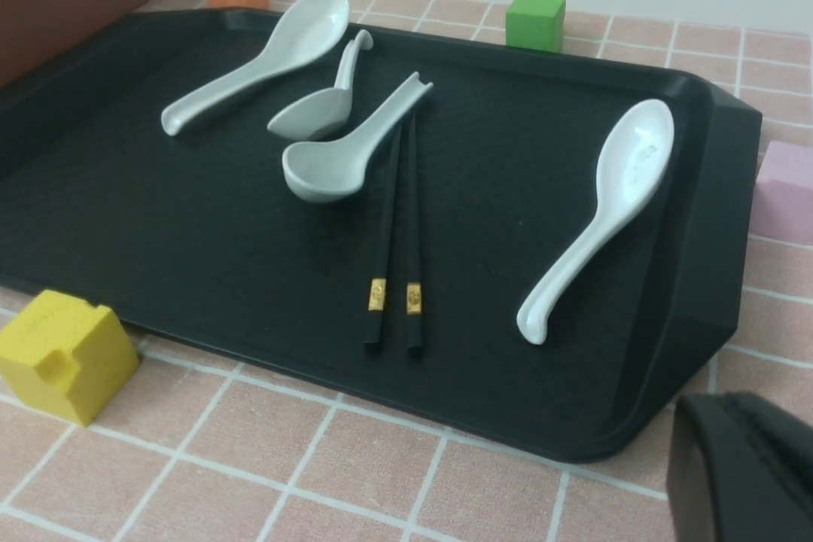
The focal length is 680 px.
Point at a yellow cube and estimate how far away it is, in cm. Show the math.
Pixel: (61, 354)
Edges: (21, 400), (112, 310)
Apparent size = √((112 - 21)² + (400 - 310)²) = 128 px
True size ≈ 5.4 cm
Distance = focal length · true size / apparent size = 680 · 5.4 / 128 = 28.7 cm
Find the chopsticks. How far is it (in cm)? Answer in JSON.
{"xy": [414, 226], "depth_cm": 36.1}
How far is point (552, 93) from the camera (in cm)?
45.6
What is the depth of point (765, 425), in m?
0.102
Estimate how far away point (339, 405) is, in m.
0.287
